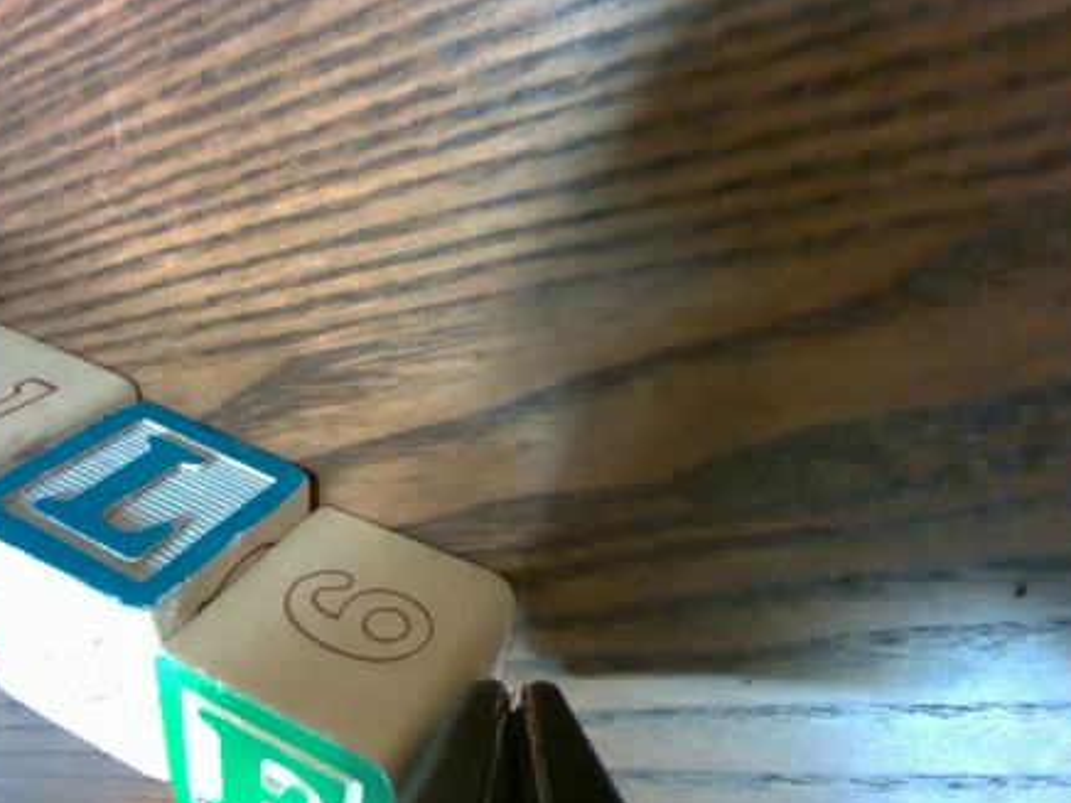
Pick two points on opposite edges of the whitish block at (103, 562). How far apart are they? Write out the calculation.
Actual size ≈ 4.0 cm
Edges: (27, 704), (181, 419)
Size in the image = √((181 - 27)² + (704 - 419)²) = 324 px
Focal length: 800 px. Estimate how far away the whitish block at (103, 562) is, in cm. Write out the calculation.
Depth = focal length · actual size / size in the image = 800 · 4.0 / 324 = 9.9 cm
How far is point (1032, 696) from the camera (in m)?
0.079
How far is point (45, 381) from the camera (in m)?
0.107
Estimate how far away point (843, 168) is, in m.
0.065
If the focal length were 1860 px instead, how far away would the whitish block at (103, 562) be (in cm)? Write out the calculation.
Depth = focal length · actual size / size in the image = 1860 · 4.0 / 324 = 23.0 cm
